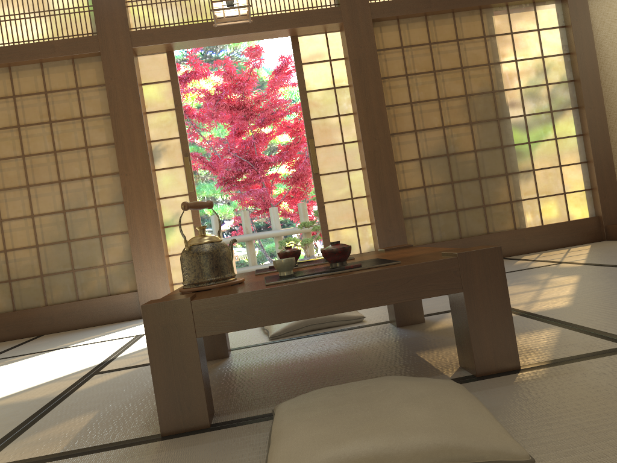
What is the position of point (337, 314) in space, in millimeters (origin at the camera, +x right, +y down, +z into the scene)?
(143, 408, 2611)

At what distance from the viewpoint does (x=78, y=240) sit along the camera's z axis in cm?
444

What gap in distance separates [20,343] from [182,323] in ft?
10.5

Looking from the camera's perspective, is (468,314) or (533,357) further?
(533,357)

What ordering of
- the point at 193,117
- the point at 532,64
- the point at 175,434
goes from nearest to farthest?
the point at 175,434, the point at 532,64, the point at 193,117

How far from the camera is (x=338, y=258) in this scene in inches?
65.8

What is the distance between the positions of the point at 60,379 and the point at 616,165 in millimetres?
4799

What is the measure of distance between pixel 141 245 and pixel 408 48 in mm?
2868

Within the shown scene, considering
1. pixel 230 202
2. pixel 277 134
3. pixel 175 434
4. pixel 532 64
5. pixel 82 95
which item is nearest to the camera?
pixel 175 434

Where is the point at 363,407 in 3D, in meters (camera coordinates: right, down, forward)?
(0.12, 0.38, 1.14)

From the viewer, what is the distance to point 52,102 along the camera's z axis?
4.44m

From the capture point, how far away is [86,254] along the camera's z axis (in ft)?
14.6

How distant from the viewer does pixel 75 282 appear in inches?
174

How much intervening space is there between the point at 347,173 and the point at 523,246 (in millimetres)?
1690

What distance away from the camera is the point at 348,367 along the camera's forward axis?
1.81 meters

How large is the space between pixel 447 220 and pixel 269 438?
387 cm

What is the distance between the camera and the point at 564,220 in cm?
483

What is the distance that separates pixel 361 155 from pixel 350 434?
3.85 meters

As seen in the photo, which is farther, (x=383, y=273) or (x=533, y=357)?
(x=533, y=357)

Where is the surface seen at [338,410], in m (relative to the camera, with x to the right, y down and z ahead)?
(0.07, 0.38, 1.15)

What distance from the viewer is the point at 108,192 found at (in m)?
4.47

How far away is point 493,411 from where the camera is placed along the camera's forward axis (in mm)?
1222

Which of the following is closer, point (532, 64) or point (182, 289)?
point (182, 289)
